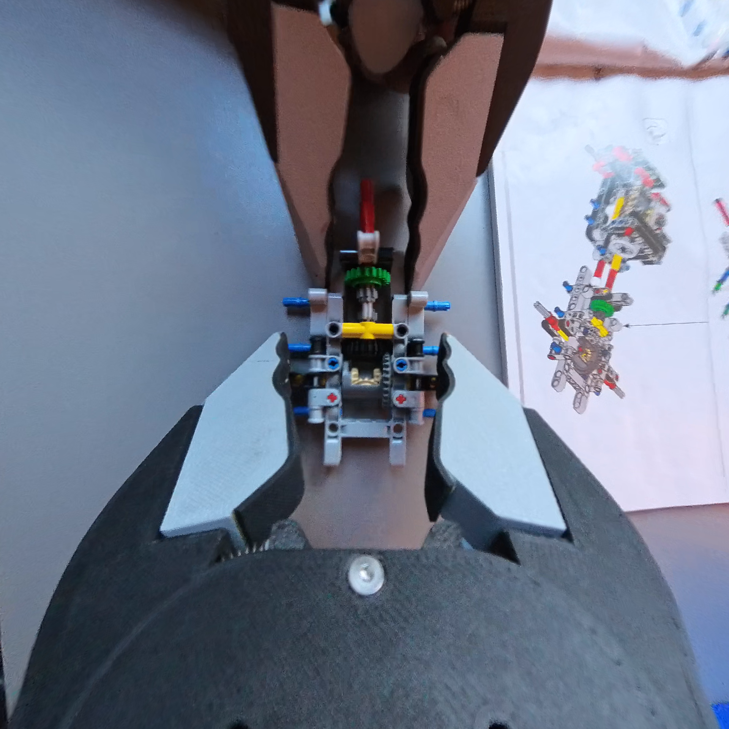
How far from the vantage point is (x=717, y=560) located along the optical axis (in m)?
0.178

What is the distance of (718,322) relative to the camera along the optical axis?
0.181 metres

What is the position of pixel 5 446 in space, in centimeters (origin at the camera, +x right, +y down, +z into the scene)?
(-18.1, 4.1, 15.4)

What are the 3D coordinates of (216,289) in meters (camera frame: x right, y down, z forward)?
(-0.080, -0.040, 0.165)

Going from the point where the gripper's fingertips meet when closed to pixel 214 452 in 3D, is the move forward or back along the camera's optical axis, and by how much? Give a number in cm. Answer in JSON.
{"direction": "back", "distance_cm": 7.7}

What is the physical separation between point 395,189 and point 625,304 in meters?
0.149

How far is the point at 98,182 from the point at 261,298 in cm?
10.5

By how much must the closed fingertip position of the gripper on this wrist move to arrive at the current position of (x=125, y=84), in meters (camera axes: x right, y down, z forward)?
(-0.129, -0.138, 0.013)

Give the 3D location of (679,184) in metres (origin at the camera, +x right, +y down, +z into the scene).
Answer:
(0.187, -0.107, 0.182)

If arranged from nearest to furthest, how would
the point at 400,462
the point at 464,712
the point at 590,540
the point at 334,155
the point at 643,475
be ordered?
the point at 464,712 → the point at 590,540 → the point at 334,155 → the point at 400,462 → the point at 643,475

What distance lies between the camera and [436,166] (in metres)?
0.120

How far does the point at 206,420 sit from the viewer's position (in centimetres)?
8.5

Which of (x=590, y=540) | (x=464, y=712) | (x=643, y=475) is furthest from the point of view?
(x=643, y=475)

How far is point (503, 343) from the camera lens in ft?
0.572

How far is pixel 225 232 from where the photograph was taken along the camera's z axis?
0.547 ft

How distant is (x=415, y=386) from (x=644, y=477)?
0.149m

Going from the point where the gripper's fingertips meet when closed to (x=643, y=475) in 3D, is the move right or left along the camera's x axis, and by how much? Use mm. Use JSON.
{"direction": "right", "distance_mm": 160}

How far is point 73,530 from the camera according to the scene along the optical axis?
154 mm

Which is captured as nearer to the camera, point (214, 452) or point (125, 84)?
point (214, 452)

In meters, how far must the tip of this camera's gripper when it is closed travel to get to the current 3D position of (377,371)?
0.019

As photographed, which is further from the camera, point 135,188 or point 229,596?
point 135,188

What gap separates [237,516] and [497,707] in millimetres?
50

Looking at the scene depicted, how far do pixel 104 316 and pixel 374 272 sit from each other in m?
0.143

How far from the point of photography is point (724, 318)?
0.595 feet

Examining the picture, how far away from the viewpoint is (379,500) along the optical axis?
0.167 meters

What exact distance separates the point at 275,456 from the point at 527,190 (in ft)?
0.645
